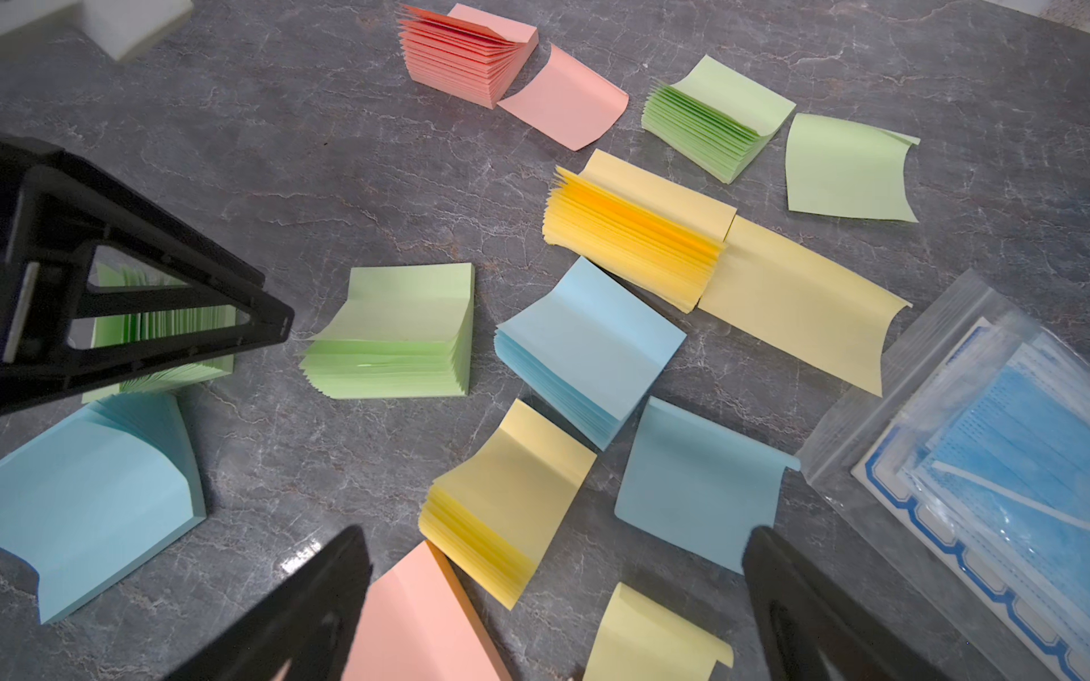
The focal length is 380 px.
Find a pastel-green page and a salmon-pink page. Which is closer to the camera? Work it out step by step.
Pastel-green page: pixel (845, 167), depth ~ 26.8 cm
Salmon-pink page: pixel (563, 97), depth ~ 30.5 cm
Comparison: 26.8 < 30.5
Answer: pastel-green page
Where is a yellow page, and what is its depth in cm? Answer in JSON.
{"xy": [795, 295], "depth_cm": 23.5}
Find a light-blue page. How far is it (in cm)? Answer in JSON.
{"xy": [695, 501], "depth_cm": 19.8}
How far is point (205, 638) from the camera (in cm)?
19.3
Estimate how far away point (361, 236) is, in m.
0.28
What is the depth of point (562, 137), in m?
0.29
